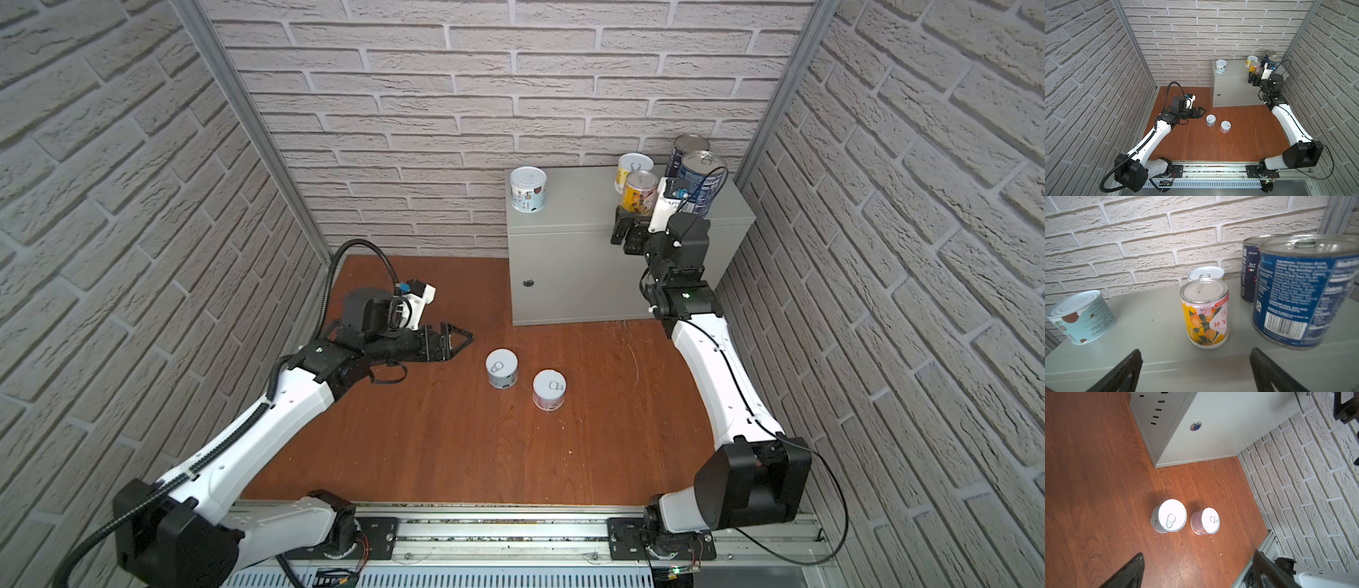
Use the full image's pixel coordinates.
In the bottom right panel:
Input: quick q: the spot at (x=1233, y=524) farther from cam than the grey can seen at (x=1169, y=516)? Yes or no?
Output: Yes
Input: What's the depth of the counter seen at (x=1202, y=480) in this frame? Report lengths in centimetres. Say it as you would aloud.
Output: Forty-six centimetres
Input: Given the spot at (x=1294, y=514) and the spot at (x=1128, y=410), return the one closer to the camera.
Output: The spot at (x=1128, y=410)
